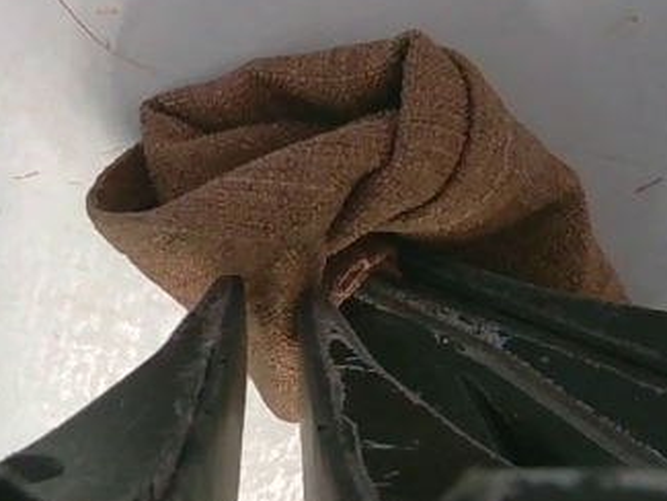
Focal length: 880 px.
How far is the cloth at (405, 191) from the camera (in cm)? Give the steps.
Physical size ≈ 7.2 cm
Edges: (158, 283), (541, 142)
Size in the image = √((541 − 158)² + (283 − 142)²) = 408 px
Depth = focal length × physical size / size in the image = 880 × 7.2 / 408 = 15.5 cm
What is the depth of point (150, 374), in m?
0.103
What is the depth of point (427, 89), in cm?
14.1
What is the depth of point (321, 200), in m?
0.143
